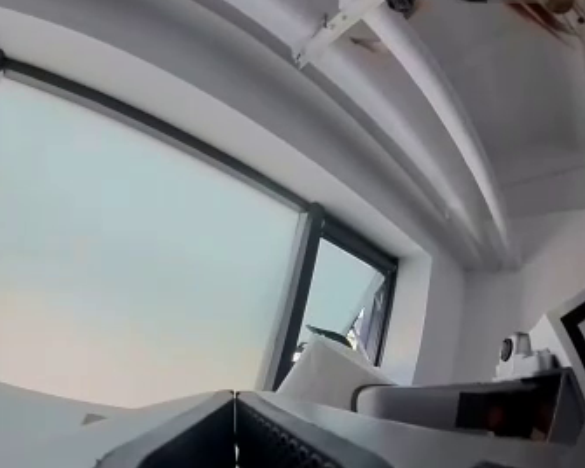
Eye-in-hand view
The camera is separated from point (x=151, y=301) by 916 mm.
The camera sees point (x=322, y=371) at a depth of 167 mm.
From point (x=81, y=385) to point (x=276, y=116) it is 1280 mm.
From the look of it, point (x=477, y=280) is 2320 mm from the camera.
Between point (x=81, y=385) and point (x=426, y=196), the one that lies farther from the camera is point (x=426, y=196).
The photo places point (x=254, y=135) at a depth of 998 mm.
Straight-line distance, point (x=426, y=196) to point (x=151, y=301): 1565 mm.
